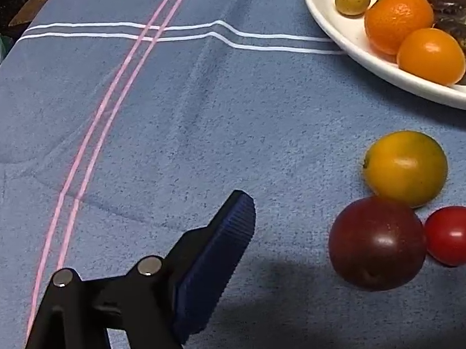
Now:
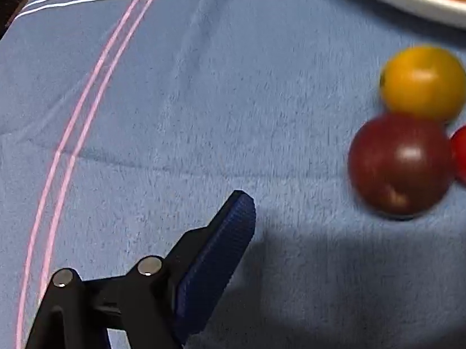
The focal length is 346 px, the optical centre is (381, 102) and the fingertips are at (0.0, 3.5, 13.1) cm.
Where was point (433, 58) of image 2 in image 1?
[414, 144]
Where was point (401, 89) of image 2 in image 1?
[382, 175]
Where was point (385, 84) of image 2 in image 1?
[368, 168]
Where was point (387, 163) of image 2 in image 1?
[363, 249]
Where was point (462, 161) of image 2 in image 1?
[433, 244]
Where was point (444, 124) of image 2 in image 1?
[420, 209]
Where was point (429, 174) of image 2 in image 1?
[400, 259]
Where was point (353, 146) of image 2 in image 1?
[335, 230]
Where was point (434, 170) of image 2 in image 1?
[405, 255]
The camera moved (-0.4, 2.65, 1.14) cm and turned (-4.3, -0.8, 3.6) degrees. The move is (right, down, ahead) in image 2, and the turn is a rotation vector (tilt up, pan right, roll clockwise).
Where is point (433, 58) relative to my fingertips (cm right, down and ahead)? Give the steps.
Same point in image 1: (414, 144)
Lens distortion: small
Corrected for the turn = (414, 144) rotated by (4.3, 0.8, -3.6) degrees = (420, 116)
Disparity in y = 116 - 58 = 58 px
Pixels from centre = 116 - 102 = 14 px
Depth = (focal length · move down - pixels from centre · move ahead) / disparity = (346 · 2.65 - 14 · 1.14) / 58 = (916.9 - 15.96) / 58 = 900.94 / 58 = 15.5 cm
Right of the camera = (x - centre x) · depth / focal length = (433 - 381) · 15.5 / 346 = 2.3 cm
Down from the camera = (y - centre y) · depth / focal length = (58 - 102) · 15.5 / 346 = -2.0 cm
From the fingertips = (right, down, depth) - fingertips = (2.3, -2.0, 15.5) - (0.0, 3.5, 13.1) = (2.3, -5.5, 2.4) cm
Between the fingers? no
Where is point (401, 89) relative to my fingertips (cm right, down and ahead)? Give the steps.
Same point in image 1: (382, 175)
Lens distortion: small
Corrected for the turn = (382, 175) rotated by (4.3, 0.8, -3.6) degrees = (391, 148)
Disparity in y = 148 - 89 = 59 px
Pixels from centre = 148 - 102 = 46 px
Depth = (focal length · move down - pixels from centre · move ahead) / disparity = (346 · 2.65 - 46 · 1.14) / 59 = (916.9 - 52.44) / 59 = 864.46 / 59 = 14.7 cm
Right of the camera = (x - centre x) · depth / focal length = (401 - 381) · 14.7 / 346 = 0.8 cm
Down from the camera = (y - centre y) · depth / focal length = (89 - 102) · 14.7 / 346 = -0.6 cm
From the fingertips = (right, down, depth) - fingertips = (0.8, -0.6, 14.7) - (0.0, 3.5, 13.1) = (0.8, -4.1, 1.6) cm
Between the fingers? no
